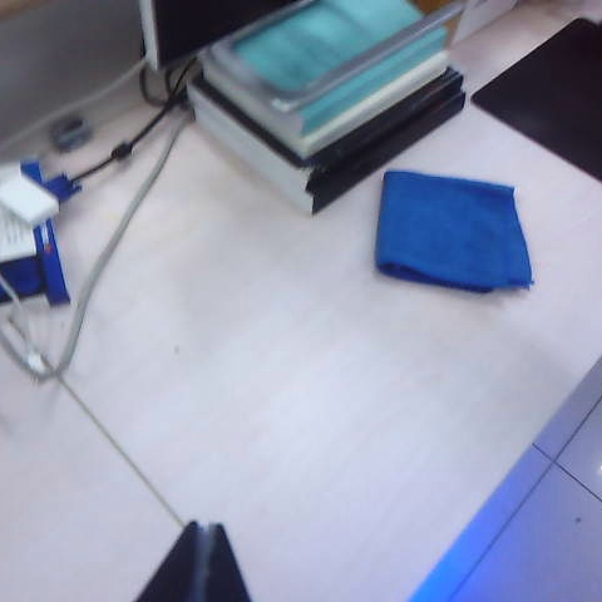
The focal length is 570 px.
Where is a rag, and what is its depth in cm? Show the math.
Pixel: (453, 231)
Edge pixels: (378, 223), (526, 242)
Span in the image = √((526 - 378)² + (242 - 223)²) = 149 px
Actual span ≈ 16.5 cm
Depth = focal length × actual span / span in the image = 570 × 16.5 / 149 = 63.1 cm
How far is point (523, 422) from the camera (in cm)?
53.2
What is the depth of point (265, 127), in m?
0.66
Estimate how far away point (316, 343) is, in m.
0.57
